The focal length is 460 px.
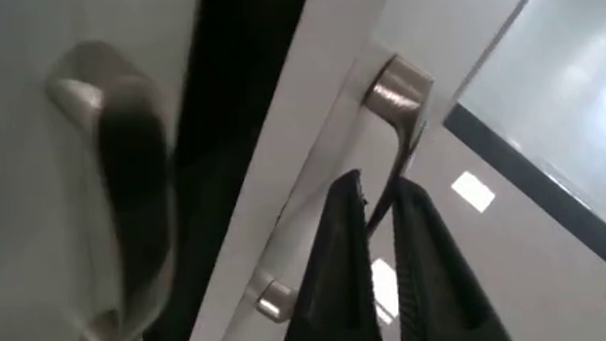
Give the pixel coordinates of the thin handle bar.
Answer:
[401,154]

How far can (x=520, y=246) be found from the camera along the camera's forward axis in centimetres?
128.1

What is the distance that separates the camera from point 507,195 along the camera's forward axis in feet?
4.666

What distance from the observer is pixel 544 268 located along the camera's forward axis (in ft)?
4.110

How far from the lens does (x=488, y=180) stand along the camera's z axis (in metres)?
1.437

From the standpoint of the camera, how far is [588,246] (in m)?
1.409

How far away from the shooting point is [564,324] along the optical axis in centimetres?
113.7
